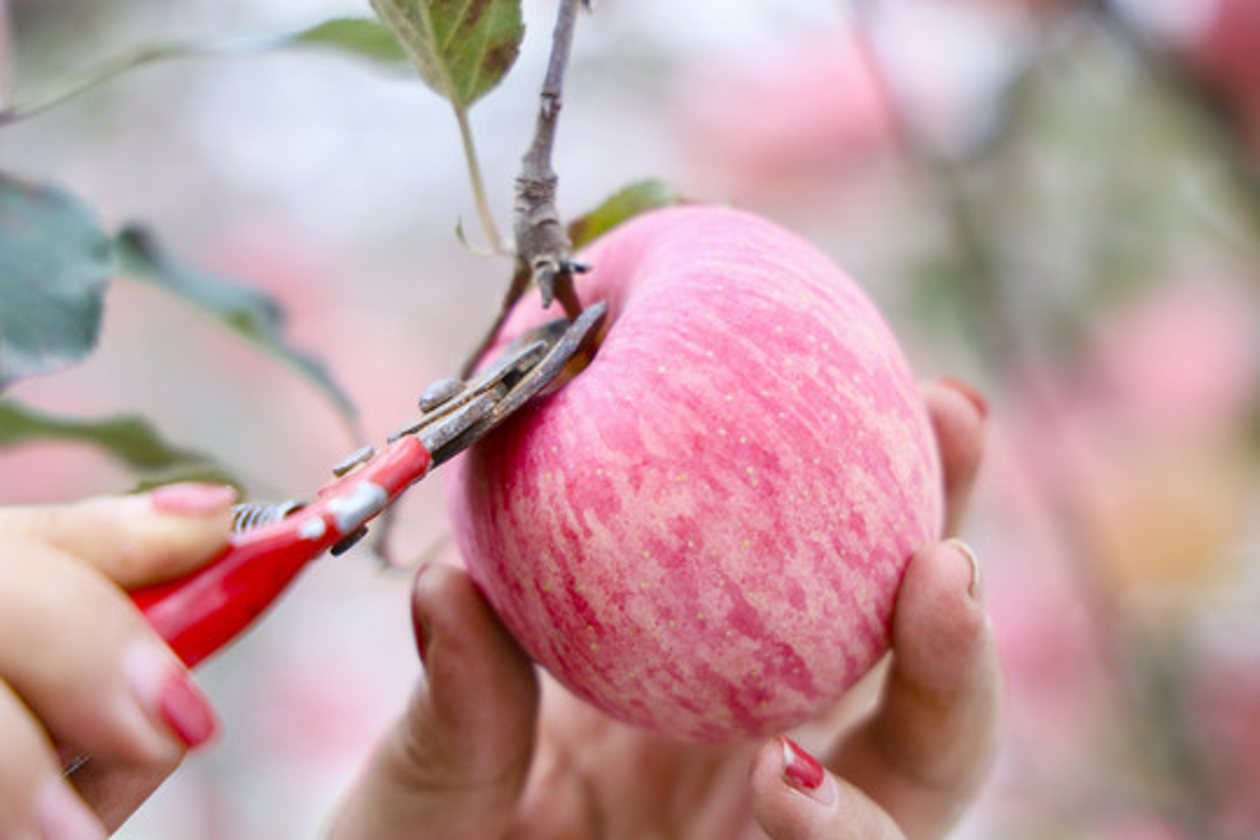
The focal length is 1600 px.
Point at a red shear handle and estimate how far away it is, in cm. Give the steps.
Pixel: (274, 556)
Edge pixels: (162, 635), (428, 451)
Span in the image = sqrt((428 - 162)^2 + (635 - 451)^2) = 323 px
Actual span ≈ 5.0 cm
Depth = focal length * actual span / span in the image = 1600 * 5.0 / 323 = 24.8 cm
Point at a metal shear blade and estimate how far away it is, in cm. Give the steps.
Pixel: (502, 386)
Edge pixels: (425, 446), (605, 309)
Span in the image = sqrt((605 - 425)^2 + (446 - 309)^2) = 226 px
Actual span ≈ 4.0 cm
Depth = focal length * actual span / span in the image = 1600 * 4.0 / 226 = 28.3 cm
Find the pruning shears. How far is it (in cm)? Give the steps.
Pixel: (351, 495)
Edge pixels: (164, 635), (603, 309)
Span in the image = sqrt((603 - 164)^2 + (635 - 309)^2) = 547 px
Actual span ≈ 8.6 cm
Depth = focal length * actual span / span in the image = 1600 * 8.6 / 547 = 25.2 cm
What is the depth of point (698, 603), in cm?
28.5
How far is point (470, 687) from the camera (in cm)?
33.0
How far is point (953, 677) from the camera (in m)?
0.319
